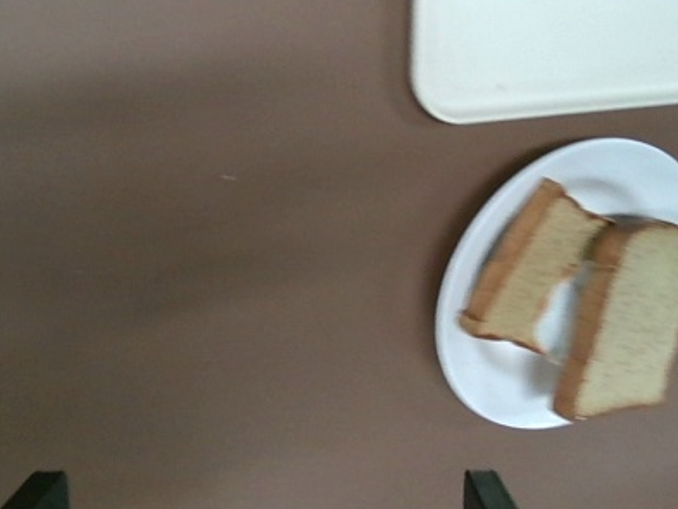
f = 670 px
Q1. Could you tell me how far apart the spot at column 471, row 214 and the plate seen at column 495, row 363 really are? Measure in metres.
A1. 0.112 metres.

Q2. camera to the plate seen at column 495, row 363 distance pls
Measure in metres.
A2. 0.489 metres.

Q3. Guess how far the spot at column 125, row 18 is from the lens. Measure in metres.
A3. 0.339 metres.

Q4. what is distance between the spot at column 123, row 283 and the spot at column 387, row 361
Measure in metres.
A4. 0.193 metres.

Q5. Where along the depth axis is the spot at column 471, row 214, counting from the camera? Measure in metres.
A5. 0.458 metres.

